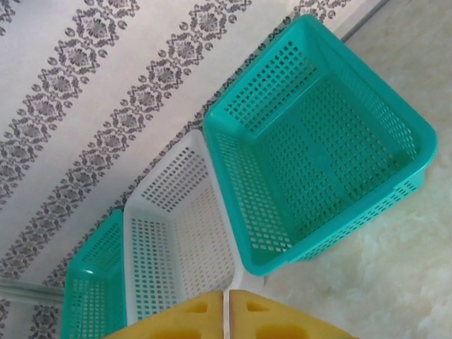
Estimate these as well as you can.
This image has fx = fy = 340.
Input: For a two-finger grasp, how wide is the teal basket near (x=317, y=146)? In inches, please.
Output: 10.3 inches
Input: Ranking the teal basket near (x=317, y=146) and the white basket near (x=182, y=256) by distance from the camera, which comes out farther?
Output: the white basket
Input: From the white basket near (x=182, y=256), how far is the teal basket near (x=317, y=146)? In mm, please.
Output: 348 millimetres
